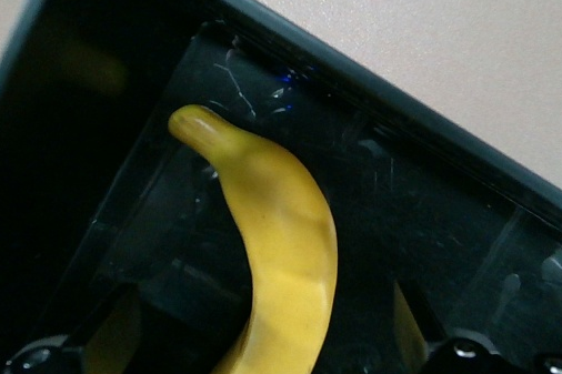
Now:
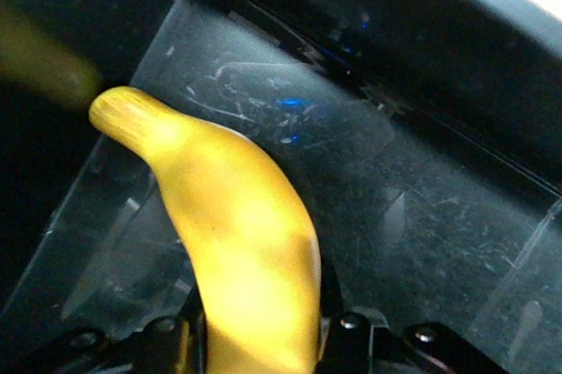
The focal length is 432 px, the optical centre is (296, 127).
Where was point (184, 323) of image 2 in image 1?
on the gripper
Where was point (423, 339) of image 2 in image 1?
on the gripper
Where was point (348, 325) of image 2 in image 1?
on the gripper
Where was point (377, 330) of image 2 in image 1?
on the gripper
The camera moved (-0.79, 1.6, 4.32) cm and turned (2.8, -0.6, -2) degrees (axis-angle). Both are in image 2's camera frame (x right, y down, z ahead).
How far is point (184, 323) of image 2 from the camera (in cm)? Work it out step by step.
In image 1: it moves with the camera, so can't triangulate
Depth ≈ 11.8 cm
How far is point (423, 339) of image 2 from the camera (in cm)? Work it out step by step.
In image 1: it moves with the camera, so can't triangulate
Depth ≈ 10.7 cm
